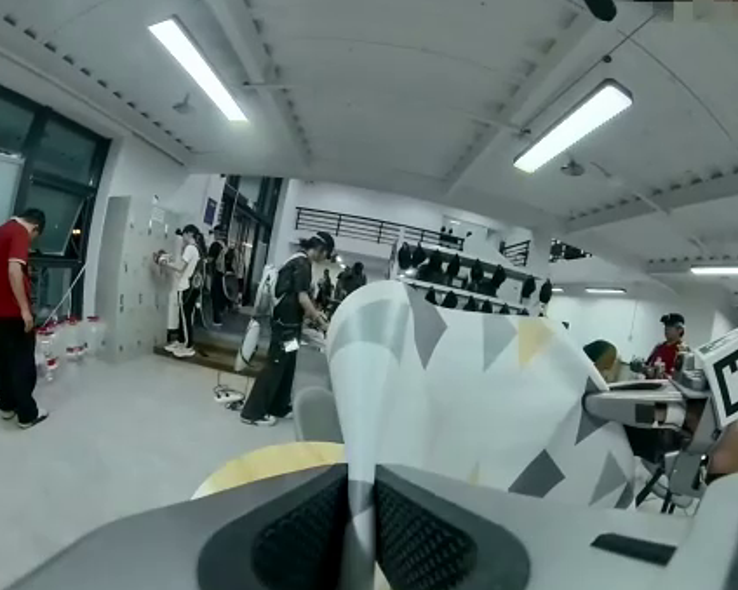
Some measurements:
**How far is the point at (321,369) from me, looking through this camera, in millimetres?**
Somewhere near 3515 mm.

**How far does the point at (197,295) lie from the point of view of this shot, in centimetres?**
It's 279.2 cm away.

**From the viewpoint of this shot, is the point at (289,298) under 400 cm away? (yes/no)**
Yes.

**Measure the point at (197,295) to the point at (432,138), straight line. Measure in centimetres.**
Estimated: 310.7 cm.

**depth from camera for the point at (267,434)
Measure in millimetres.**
The camera is 1783 mm from the point at (267,434).

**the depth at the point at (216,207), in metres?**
4.418 m or so.

